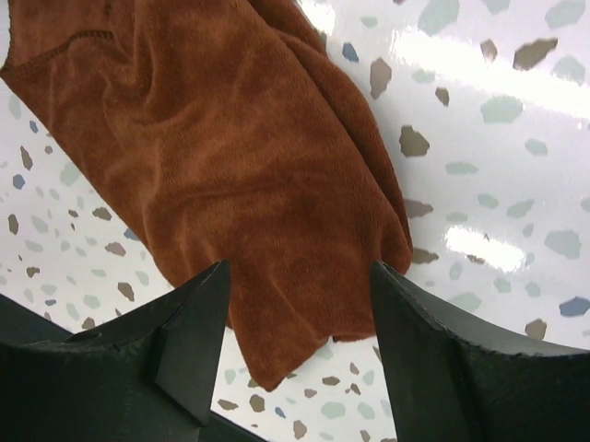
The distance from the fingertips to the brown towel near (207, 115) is 12 cm.
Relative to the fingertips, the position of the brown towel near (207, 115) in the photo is higher.
